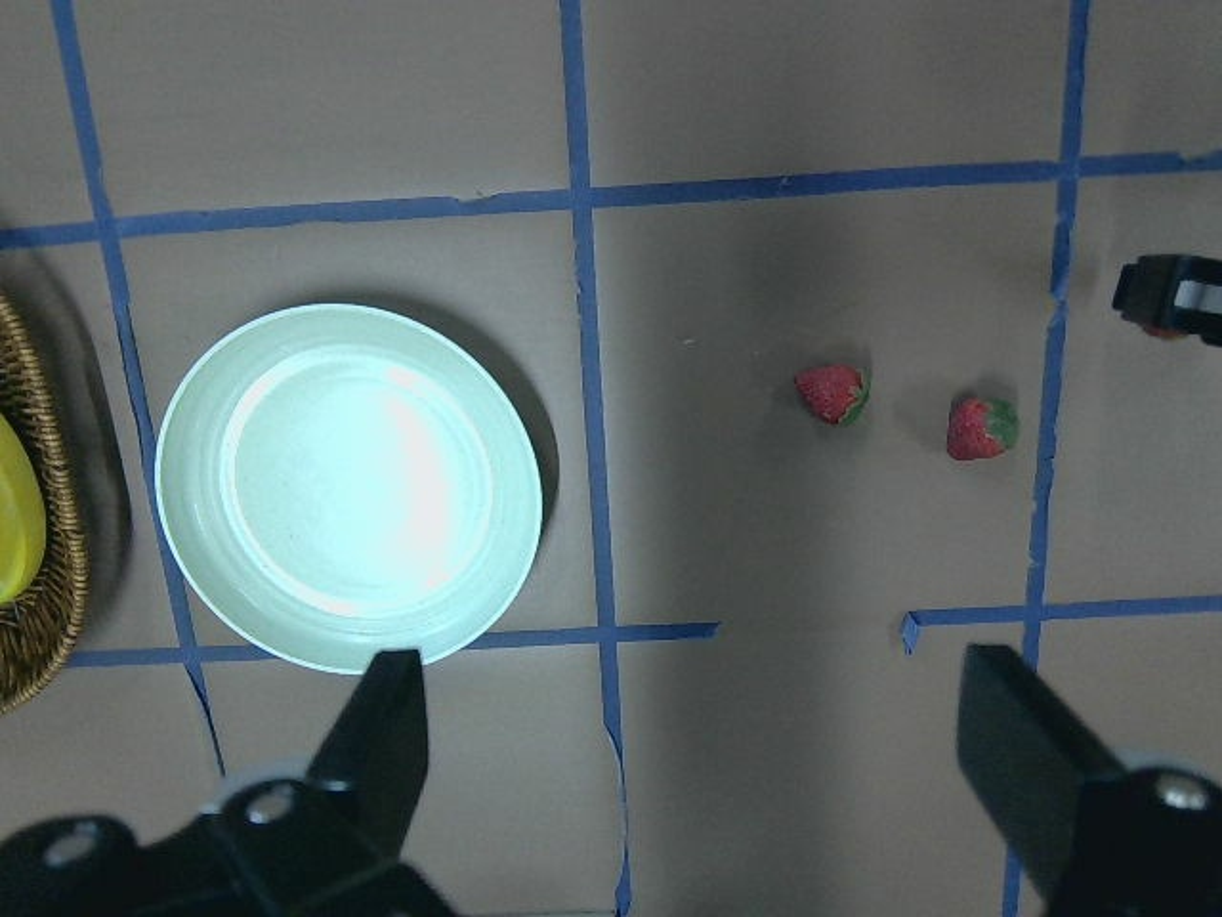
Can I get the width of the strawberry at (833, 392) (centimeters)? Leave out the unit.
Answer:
3.2
